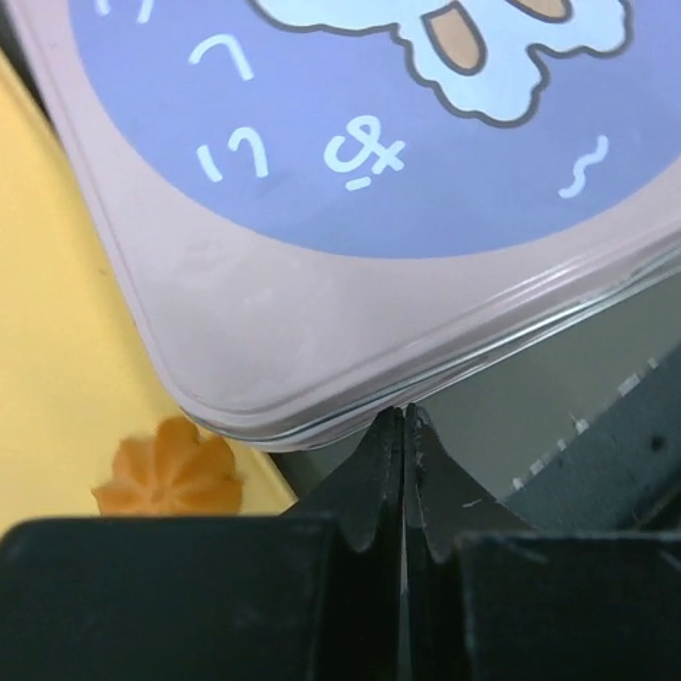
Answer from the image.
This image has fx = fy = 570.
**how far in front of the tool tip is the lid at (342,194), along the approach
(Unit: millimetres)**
17 millimetres

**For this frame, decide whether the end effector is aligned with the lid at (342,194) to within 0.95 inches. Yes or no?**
no

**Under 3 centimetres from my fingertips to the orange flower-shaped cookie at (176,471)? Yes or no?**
no

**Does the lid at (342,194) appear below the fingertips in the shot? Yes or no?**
no

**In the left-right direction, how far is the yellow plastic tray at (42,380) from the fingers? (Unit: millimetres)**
left: 110 millimetres

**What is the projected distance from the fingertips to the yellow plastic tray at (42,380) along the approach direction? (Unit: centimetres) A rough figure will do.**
2 centimetres

